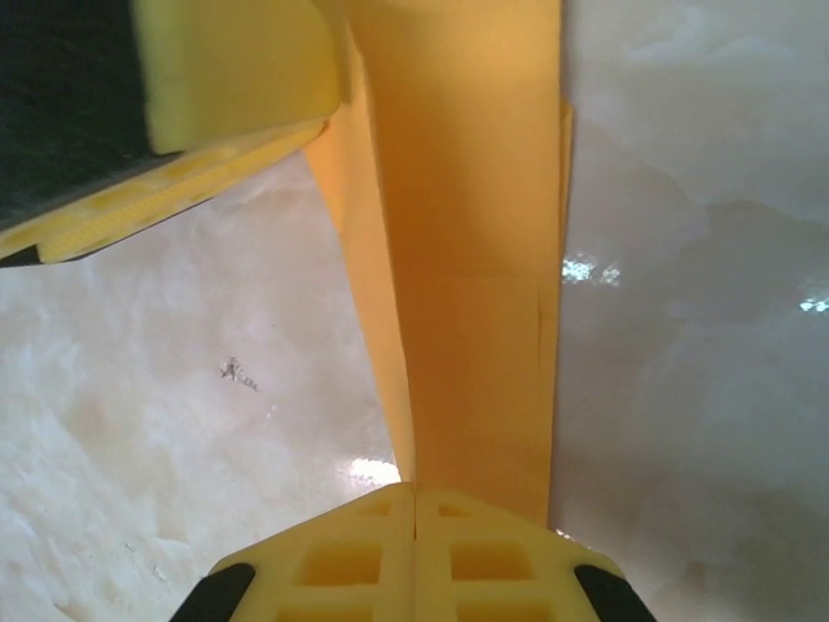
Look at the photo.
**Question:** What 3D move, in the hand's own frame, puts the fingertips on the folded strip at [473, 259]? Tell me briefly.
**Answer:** 1.1 centimeters to the right, 3.9 centimeters up and 2.6 centimeters forward, gripper frame.

